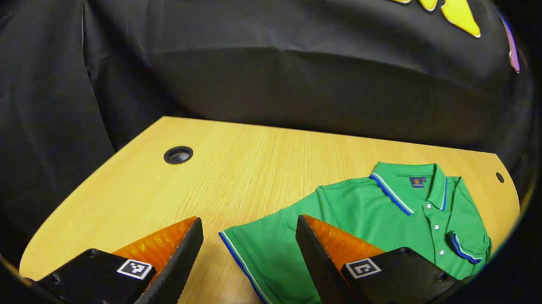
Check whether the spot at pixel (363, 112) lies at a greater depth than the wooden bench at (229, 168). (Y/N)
Y
